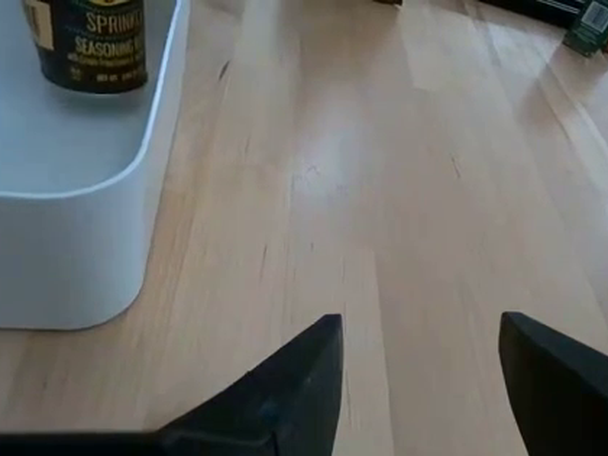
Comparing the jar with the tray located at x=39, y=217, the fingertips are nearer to the tray.
